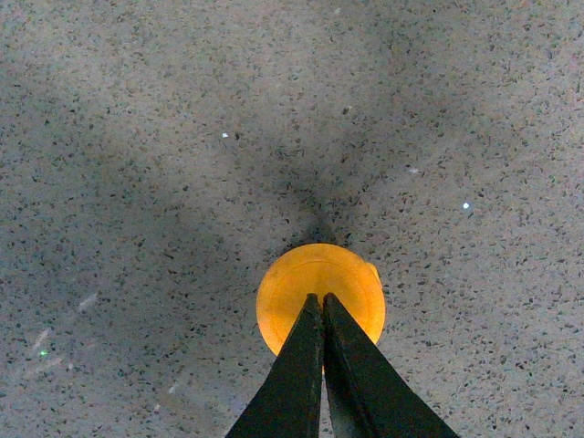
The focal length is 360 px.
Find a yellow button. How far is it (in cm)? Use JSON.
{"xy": [317, 268], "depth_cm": 10.6}
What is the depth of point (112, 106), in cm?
18.1
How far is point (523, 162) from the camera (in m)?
0.17
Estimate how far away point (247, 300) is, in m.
0.17
